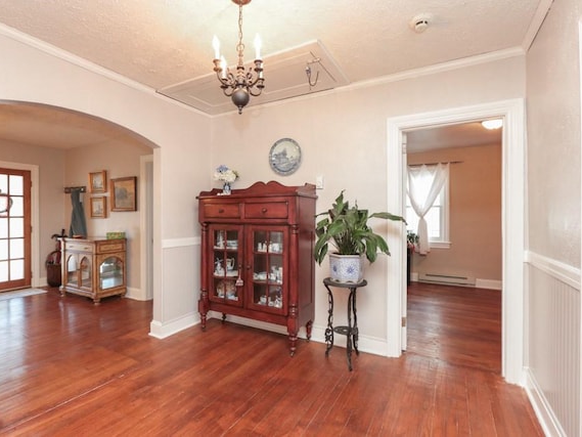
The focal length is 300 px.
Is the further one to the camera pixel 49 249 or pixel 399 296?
pixel 49 249

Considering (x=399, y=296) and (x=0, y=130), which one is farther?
(x=0, y=130)

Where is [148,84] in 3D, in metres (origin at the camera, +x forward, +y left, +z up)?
(2.78, 1.34, 1.26)

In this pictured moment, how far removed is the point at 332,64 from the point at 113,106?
1910 millimetres

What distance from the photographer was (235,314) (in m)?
2.91

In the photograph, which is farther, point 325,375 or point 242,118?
point 242,118

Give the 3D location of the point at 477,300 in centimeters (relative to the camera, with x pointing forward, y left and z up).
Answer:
(436, -267, -118)

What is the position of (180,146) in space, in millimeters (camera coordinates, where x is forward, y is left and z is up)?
(3182, 1188, 768)

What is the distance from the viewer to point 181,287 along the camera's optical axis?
3.19 meters

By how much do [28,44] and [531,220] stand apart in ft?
12.1

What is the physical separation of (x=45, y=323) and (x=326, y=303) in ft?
10.2

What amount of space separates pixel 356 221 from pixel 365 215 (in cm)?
9

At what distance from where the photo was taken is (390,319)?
258cm

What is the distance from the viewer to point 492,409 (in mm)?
1889

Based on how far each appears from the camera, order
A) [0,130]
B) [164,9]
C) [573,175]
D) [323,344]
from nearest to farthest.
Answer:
[573,175] → [164,9] → [323,344] → [0,130]

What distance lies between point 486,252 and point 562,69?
4319 millimetres

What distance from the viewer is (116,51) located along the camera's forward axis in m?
2.22

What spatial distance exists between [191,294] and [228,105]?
211cm

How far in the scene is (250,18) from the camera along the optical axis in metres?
1.85

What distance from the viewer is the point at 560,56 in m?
1.56

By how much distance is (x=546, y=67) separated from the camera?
1755 mm

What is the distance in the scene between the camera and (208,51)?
2.23 meters

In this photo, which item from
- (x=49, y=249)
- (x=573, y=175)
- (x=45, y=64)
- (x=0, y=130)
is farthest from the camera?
(x=49, y=249)
